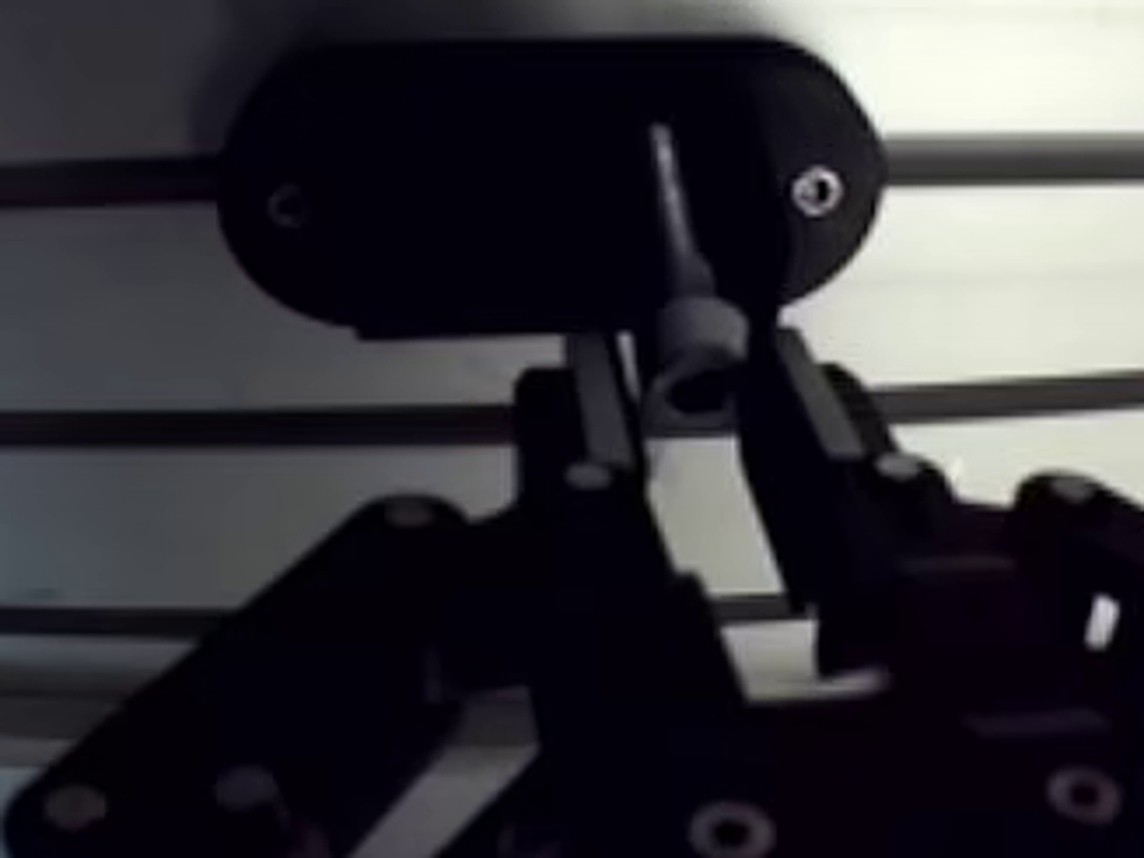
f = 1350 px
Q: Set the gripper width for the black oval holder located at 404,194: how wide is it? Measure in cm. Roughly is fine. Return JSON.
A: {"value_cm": 5}
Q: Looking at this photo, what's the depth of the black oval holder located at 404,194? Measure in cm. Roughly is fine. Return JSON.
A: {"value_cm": 20}
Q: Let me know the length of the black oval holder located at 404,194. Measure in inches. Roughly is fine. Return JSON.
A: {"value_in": 4}
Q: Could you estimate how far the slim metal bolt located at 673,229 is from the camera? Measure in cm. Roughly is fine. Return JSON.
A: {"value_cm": 18}
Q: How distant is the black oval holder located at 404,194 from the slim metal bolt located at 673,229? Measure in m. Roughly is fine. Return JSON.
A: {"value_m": 0.04}
